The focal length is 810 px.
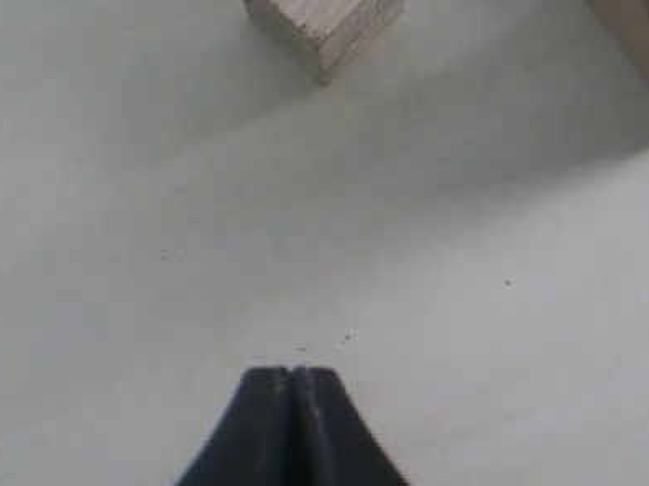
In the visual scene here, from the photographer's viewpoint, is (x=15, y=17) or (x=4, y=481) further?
(x=15, y=17)

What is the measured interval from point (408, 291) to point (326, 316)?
35mm

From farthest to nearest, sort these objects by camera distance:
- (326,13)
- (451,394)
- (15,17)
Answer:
(15,17) → (451,394) → (326,13)

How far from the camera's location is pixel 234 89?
35.1cm

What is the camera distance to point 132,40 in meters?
0.356

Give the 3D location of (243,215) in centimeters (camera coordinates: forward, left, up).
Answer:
(34.4, 3.4, 1.2)

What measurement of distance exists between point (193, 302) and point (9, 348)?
81 mm

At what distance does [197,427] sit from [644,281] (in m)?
0.190

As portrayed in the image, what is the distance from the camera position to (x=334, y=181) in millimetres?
344

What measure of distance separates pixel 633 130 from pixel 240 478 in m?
0.297

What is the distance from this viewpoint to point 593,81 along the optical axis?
1.127 ft

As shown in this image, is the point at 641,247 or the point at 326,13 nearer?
the point at 326,13

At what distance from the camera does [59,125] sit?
353mm

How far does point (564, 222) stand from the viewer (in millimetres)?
337

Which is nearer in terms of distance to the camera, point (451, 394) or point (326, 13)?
point (326, 13)

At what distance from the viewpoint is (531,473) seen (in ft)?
1.066

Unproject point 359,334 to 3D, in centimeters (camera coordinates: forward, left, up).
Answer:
(33.5, -1.4, -3.7)

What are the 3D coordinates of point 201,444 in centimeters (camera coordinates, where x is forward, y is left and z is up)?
(33.3, 5.0, -8.2)

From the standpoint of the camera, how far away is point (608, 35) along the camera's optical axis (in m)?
0.345

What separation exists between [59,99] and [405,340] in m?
0.184

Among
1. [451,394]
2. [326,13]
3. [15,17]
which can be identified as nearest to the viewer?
[326,13]

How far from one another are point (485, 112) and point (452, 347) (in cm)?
9.9

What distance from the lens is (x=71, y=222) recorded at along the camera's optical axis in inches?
13.67
